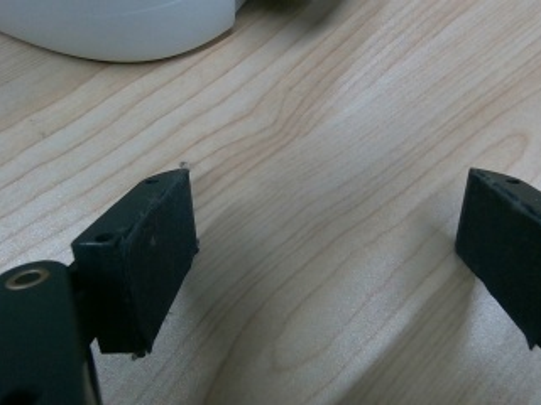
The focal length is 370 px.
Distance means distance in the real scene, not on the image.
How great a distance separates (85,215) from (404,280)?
0.093 metres

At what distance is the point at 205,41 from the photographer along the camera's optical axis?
0.133 m

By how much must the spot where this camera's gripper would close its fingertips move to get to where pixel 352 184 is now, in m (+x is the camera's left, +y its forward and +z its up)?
(-0.011, 0.003, 0.001)

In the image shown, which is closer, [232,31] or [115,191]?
[115,191]

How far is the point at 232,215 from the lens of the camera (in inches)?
4.28

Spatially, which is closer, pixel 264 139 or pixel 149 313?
pixel 149 313

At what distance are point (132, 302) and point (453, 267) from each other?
8.1 centimetres

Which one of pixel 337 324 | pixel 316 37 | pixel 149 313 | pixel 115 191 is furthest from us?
pixel 316 37

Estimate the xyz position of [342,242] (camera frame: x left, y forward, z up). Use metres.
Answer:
(-0.021, 0.103, -0.011)

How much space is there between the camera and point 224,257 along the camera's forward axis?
104 mm

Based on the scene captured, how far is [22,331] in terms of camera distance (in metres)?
0.051

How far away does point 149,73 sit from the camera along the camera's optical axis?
0.134 metres

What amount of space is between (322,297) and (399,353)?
0.024 m

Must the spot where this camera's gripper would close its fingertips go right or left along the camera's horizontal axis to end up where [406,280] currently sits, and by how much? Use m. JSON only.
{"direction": "right", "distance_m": 0.023}

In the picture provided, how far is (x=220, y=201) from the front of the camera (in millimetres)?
111

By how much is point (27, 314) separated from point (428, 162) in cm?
10.5

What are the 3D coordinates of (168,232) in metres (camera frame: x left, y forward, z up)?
(0.021, 0.079, -0.006)

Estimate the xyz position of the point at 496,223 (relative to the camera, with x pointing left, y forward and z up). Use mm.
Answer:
(-48, 74, -5)

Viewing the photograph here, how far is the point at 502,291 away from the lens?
0.073 metres

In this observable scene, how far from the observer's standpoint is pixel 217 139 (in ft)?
0.394

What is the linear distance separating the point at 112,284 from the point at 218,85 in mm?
86

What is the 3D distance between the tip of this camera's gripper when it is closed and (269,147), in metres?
0.022

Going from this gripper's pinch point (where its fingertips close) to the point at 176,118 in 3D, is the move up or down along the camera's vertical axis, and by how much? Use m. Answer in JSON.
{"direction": "up", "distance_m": 0.023}

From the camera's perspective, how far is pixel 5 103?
0.432 feet

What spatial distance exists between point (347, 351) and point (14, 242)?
3.83 inches

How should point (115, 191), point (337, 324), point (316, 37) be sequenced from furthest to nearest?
point (316, 37) → point (115, 191) → point (337, 324)
